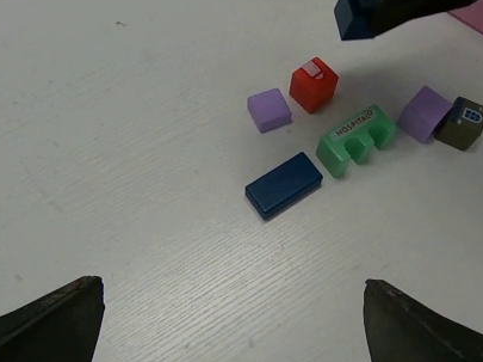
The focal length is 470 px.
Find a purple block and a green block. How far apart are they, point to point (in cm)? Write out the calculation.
Purple block: at (268, 106), depth ≈ 41.0 cm
Green block: at (369, 129), depth ≈ 39.0 cm
Difference across the image ≈ 8.6 cm
Depth difference = 41.0 − 39.0 = 2.0 cm
Straight-line distance = √(difference across the image² + depth difference²) = √(8.6² + 2.0²) = 8.8 cm
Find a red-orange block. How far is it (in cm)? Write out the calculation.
Position in the image: (313, 81)
Edge pixels: (297, 100), (329, 68)
Size in the image = √((329 − 297)² + (100 − 68)²) = 45 px
Real size ≈ 3.8 cm
Depth = focal length × real size ÷ size in the image = 470 × 3.8 ÷ 45 = 39.7 cm
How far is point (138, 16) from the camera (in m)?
0.457
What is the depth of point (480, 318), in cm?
36.6
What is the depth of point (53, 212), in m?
0.388
